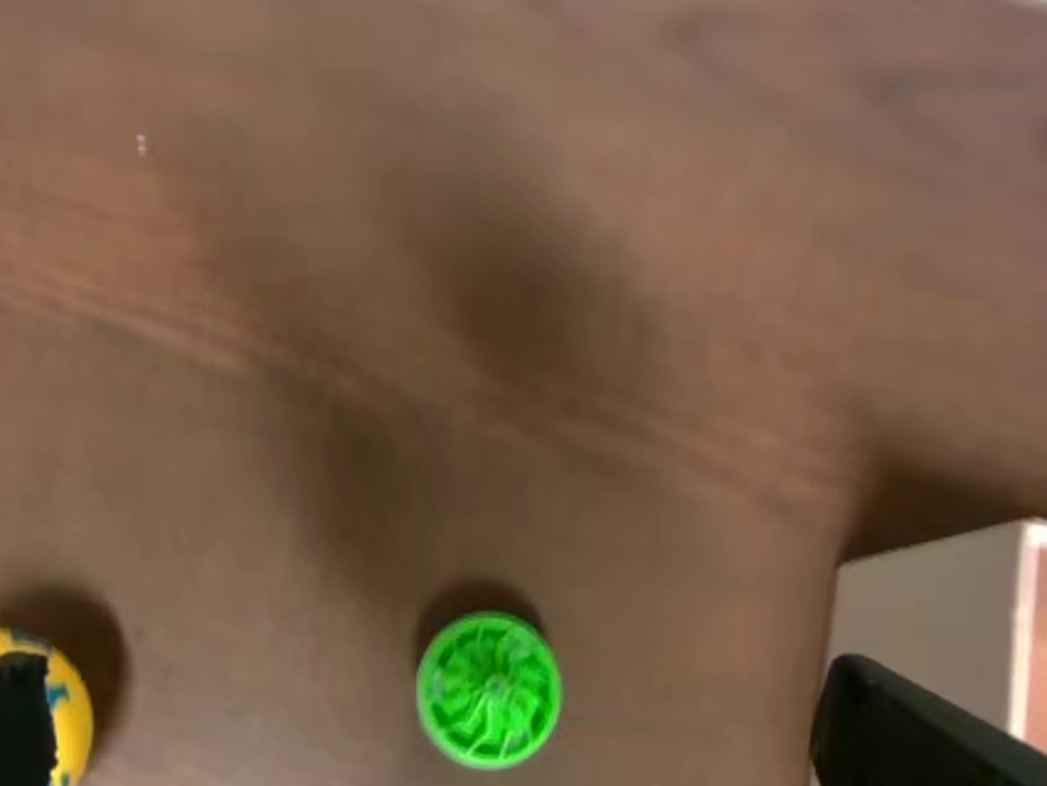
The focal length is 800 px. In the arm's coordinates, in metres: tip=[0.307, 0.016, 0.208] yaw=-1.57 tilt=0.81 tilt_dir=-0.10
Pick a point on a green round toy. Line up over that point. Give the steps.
Green round toy: pixel (491, 693)
Going straight down, the gripper lands at: (353, 705)
Error right in the image ≈ 0.047 m
Error up in the image ≈ 0.005 m
Image right, in the arm's axes = (cos(yaw), sin(yaw)) = (cos(-1.57), sin(-1.57)) = (0.001, -1.000)
Image up, in the arm's axes = (-sin(yaw), cos(yaw)) = (1.000, 0.001)
Move = error right × image right + error up × image up = 0.047 × (0.001, -1.000) + 0.005 × (1.000, 0.001) = (0.005, -0.047) m
Target = tip + move = (0.307, 0.016) + (0.005, -0.047) = (0.312, -0.031) m
Length of the move = √(0.005² + (-0.047)²) = 0.047 m
Lined up to begin with (within 0.02 m)? 0.047 ≥ 0.02, so no
